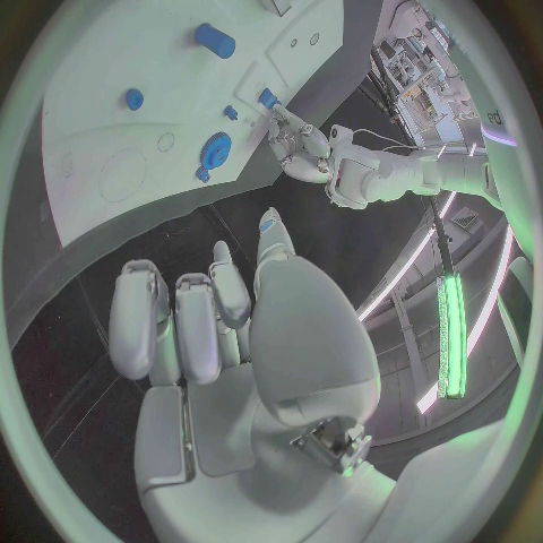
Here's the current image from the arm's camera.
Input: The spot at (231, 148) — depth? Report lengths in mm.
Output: Estimated at 269 mm.
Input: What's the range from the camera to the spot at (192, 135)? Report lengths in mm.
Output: Around 169 mm.
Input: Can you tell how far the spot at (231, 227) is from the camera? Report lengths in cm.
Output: I'd estimate 92.9 cm.
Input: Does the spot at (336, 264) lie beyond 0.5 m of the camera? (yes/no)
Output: yes
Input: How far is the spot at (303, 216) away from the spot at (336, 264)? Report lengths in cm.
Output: About 38.3 cm.
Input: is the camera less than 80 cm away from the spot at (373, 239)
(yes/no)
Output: no
